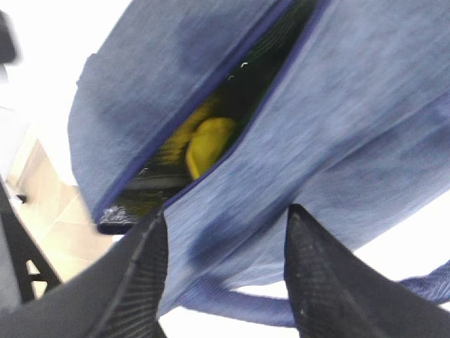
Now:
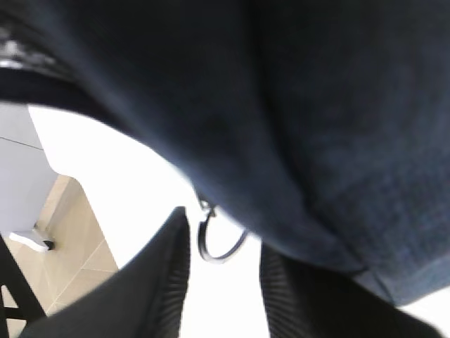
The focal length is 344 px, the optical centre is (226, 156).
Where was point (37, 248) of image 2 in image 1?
[13, 202]
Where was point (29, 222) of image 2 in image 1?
[1, 175]
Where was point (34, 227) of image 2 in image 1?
[6, 181]
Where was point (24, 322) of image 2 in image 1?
[45, 286]
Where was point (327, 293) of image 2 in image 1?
on the gripper
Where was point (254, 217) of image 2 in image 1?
moved
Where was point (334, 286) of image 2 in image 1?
on the gripper
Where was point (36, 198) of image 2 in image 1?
[8, 152]
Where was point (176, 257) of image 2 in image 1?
on the gripper
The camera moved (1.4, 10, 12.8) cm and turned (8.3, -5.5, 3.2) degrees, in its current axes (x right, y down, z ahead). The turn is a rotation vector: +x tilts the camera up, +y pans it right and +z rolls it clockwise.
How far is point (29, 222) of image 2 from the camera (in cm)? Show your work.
Match in image 1: (1, 175)
Lens distortion: small
Without the rotation = (1, 175) rotated by (-8.3, 5.5, -3.2) degrees = (44, 235)
Shift in x = 44 - 29 = 15 px
Pixels from centre = 44 - 226 = -182 px
Depth = (focal length * move right - pixels from centre * move ahead) / shift = (344 * 1.4 - (-182) * 12.8) / 15 = (481.6 - (-2329.6)) / 15 = 2811.2 / 15 = 187.4 cm
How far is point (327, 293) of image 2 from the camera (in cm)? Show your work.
Match in image 1: it moves with the camera, so can't triangulate
Estimated depth: about 6.9 cm
